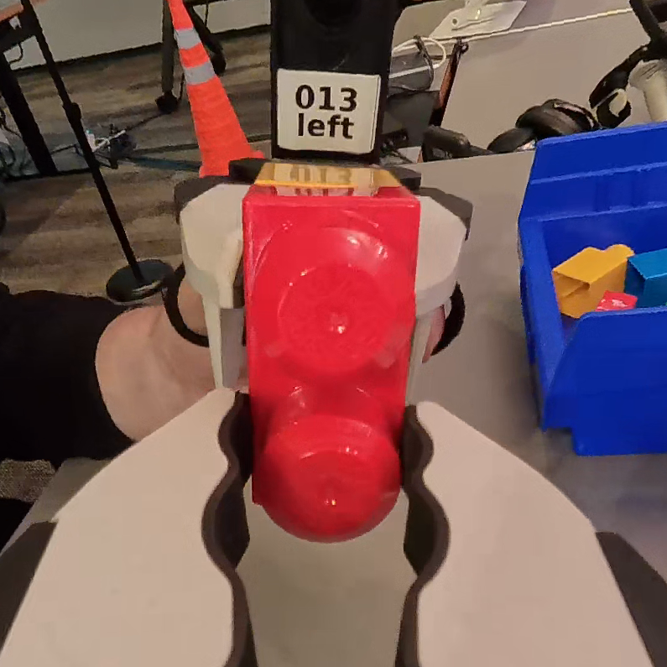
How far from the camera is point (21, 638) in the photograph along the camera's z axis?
0.07 m

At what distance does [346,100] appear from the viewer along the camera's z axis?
0.28 metres

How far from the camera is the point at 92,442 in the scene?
0.42 meters

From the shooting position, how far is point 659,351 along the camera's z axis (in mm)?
315

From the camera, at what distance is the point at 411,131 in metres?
1.12

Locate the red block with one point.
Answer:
(332, 328)

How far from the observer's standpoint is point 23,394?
401mm

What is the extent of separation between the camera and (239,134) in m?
2.91

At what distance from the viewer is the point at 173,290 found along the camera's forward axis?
0.23 metres
